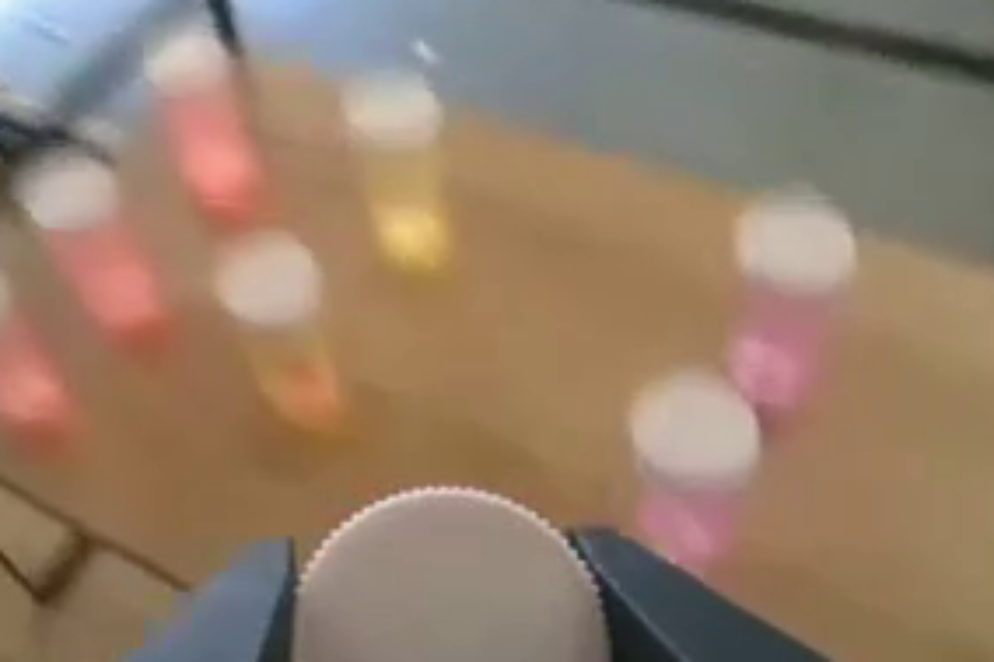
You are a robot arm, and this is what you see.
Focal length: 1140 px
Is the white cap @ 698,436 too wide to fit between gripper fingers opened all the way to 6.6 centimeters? no
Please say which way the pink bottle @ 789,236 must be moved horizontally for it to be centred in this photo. left
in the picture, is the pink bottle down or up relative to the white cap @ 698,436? up
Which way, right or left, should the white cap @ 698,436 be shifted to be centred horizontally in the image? left
